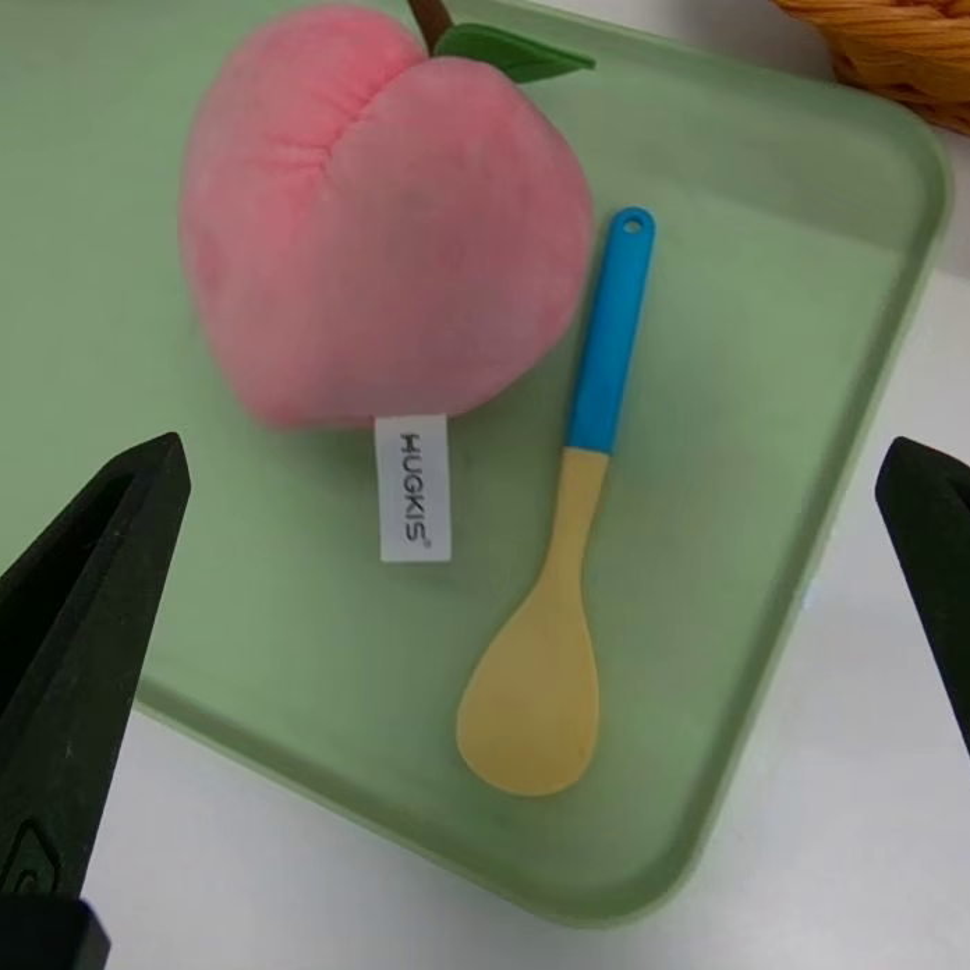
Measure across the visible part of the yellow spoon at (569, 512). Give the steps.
Actual span ≈ 18.3 cm
Edges: (513, 793), (630, 207)
Apparent span = √((630 − 513)² + (793 − 207)²) = 598 px
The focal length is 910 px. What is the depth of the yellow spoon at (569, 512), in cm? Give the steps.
Depth = focal length × actual span / apparent span = 910 × 18.3 / 598 = 27.8 cm
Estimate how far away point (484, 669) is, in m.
0.28
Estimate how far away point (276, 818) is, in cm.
28.6
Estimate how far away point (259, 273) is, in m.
0.24
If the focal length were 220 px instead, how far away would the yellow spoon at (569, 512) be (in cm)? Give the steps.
Depth = focal length × actual span / apparent span = 220 × 18.3 / 598 = 6.7 cm
